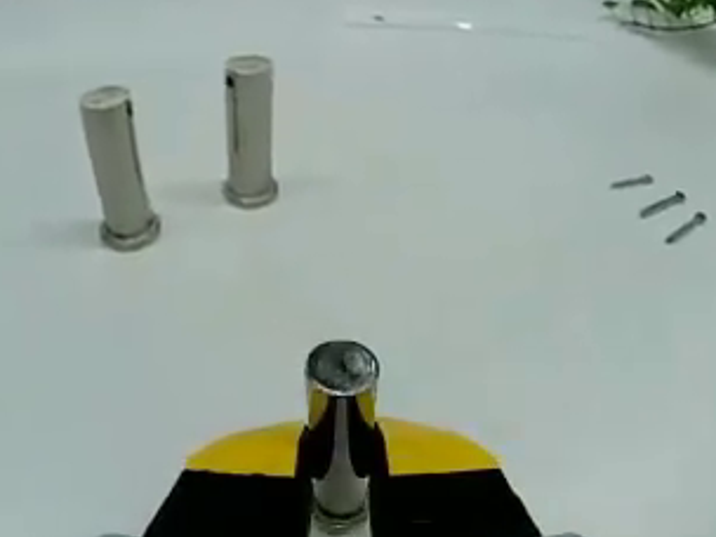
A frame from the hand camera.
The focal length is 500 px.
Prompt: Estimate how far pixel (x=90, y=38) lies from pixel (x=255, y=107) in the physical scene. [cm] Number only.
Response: 28.1

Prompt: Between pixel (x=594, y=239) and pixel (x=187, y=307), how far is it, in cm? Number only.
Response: 19.2

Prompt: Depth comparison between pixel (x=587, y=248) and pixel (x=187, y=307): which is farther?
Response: pixel (x=587, y=248)

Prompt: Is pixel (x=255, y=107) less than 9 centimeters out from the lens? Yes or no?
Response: No

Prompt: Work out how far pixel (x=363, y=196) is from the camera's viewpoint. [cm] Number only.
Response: 23.4

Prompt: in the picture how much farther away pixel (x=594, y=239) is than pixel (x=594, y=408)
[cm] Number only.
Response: 6.9

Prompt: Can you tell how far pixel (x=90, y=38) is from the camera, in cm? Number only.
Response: 35.2

